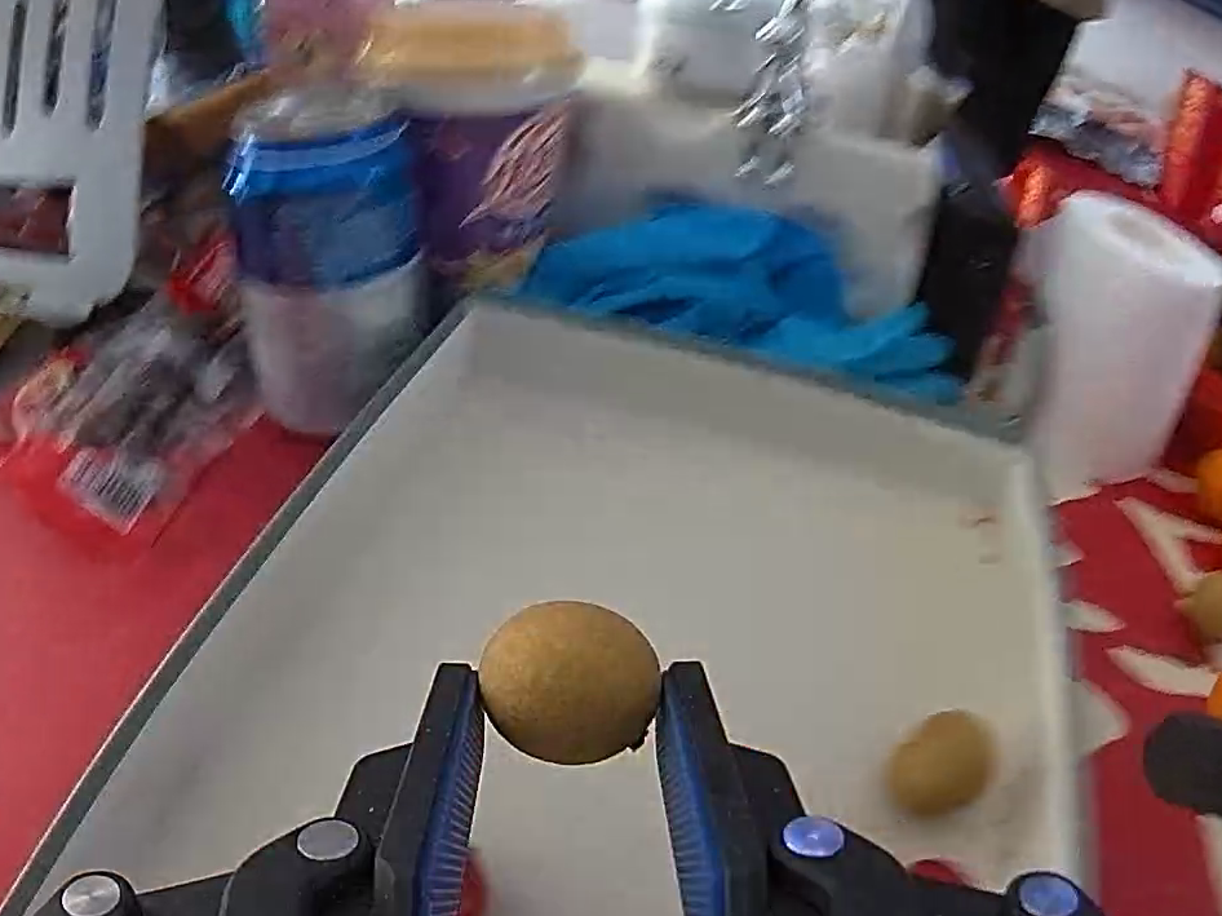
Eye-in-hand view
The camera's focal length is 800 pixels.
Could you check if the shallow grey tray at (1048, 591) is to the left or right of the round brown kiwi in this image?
right
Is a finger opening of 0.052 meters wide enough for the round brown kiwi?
yep
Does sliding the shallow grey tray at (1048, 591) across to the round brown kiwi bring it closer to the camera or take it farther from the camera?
closer
